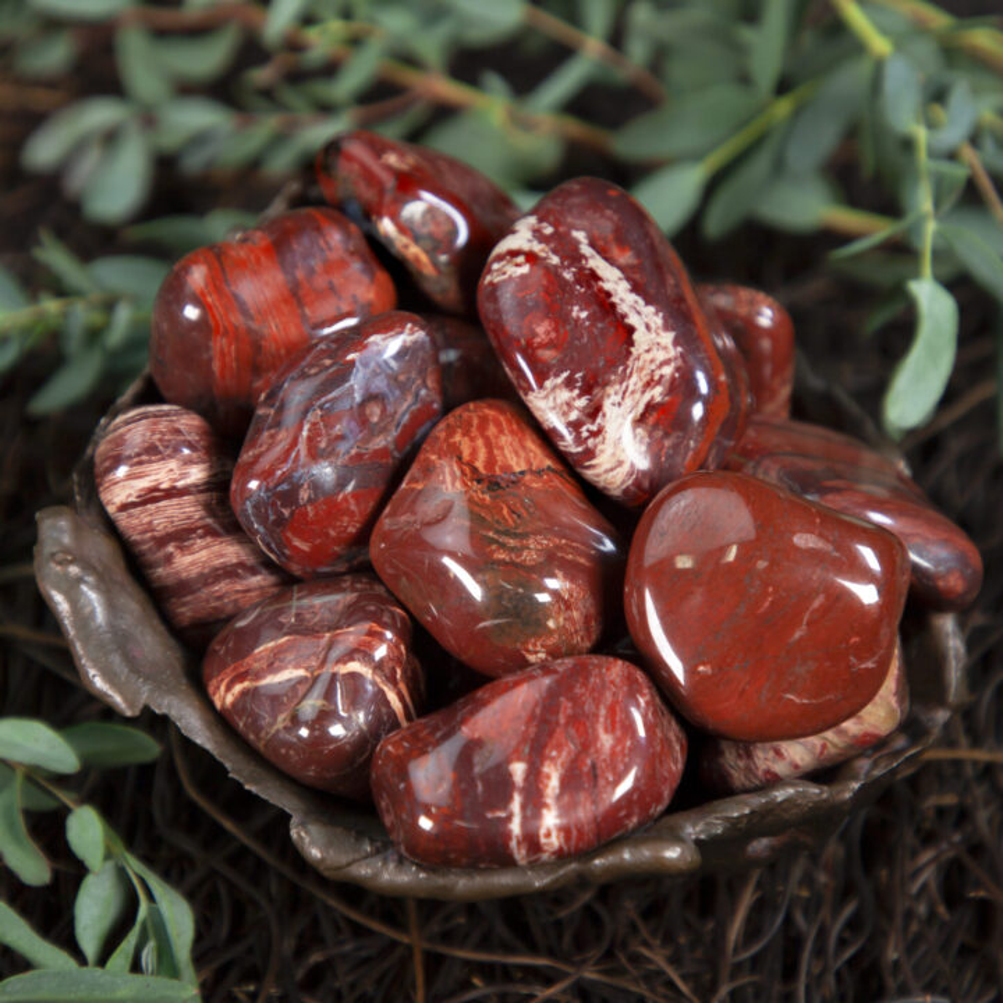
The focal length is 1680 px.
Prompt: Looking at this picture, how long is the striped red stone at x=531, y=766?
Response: About 0.026 m.

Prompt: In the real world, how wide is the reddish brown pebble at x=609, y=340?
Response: About 0.018 m.

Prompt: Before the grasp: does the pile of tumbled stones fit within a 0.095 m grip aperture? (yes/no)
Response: Yes.

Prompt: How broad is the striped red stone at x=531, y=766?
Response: About 0.016 m.

